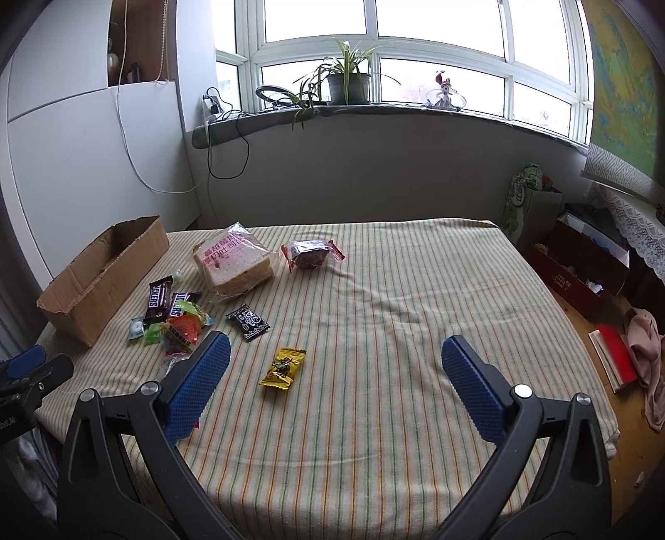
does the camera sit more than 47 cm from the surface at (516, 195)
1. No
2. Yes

2

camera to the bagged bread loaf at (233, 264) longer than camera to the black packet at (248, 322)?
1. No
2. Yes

2

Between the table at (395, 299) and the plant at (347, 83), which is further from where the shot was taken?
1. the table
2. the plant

2

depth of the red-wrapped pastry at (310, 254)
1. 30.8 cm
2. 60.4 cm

1

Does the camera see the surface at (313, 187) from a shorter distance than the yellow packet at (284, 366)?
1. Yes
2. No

2

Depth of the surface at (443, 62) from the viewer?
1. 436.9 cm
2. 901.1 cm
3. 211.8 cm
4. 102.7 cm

4

